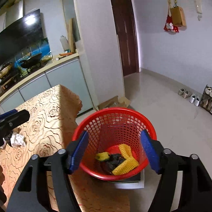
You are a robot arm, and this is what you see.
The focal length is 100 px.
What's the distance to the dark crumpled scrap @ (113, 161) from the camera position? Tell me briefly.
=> Looks like 28.9 centimetres.
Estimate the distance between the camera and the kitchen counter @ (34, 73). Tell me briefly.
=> The kitchen counter @ (34, 73) sits about 77.4 centimetres away.
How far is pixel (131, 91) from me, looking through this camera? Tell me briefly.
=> The depth is 156.3 centimetres.
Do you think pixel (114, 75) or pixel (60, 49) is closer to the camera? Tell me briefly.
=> The closer one is pixel (114, 75).
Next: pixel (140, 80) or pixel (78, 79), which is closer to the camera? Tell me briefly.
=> Pixel (78, 79), by the look of it.
